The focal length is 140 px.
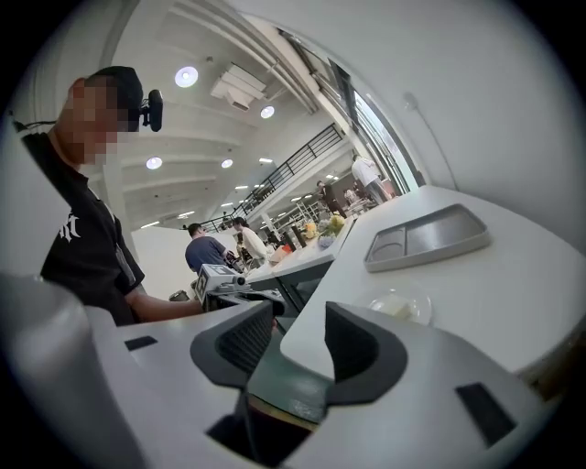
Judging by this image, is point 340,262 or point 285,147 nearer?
point 340,262

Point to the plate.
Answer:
(420, 307)

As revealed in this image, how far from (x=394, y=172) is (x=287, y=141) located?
4.06 metres

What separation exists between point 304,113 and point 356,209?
4.01 m

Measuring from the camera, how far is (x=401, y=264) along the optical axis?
0.28m

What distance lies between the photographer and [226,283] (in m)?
0.26

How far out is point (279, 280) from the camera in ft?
2.59

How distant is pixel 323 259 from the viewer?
1.975 ft

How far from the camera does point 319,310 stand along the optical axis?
0.33m

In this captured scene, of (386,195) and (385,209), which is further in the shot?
(386,195)

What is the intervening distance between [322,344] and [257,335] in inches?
8.65

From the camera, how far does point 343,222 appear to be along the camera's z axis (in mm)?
1056

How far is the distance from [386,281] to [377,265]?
0.05 m

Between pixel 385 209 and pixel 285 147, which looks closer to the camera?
pixel 385 209

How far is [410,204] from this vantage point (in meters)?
0.62

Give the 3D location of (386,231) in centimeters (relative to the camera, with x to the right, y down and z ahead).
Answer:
(34.0, -1.2, 45.7)

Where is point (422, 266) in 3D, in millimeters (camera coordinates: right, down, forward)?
(283, 71, 238)

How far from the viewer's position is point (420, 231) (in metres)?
0.33
